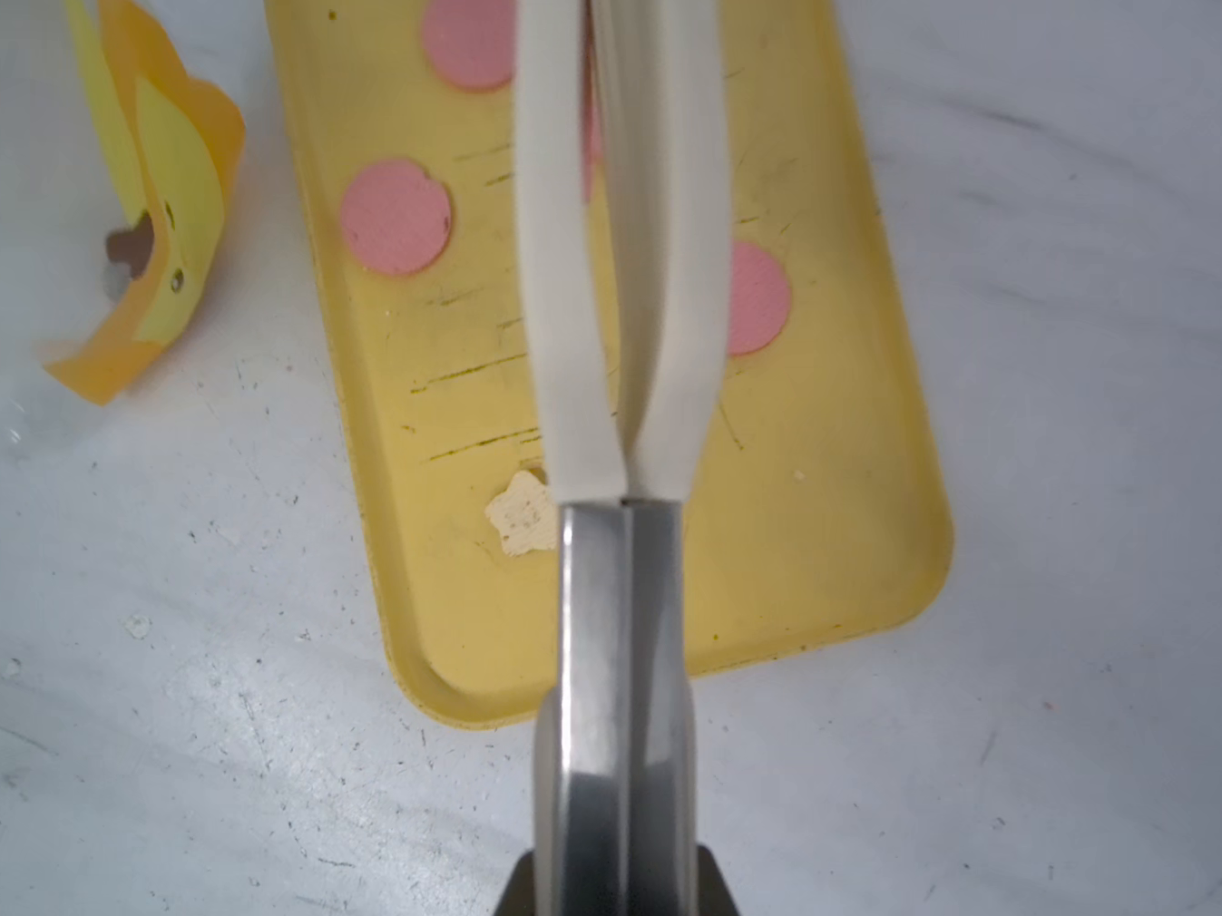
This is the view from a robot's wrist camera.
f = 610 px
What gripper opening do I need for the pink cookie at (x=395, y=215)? roughly 4.4 cm
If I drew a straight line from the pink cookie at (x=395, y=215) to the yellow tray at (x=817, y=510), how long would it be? roughly 19.8 cm
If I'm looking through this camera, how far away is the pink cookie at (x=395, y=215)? roughly 23.8 cm
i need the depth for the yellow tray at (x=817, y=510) roughly 24.4 cm
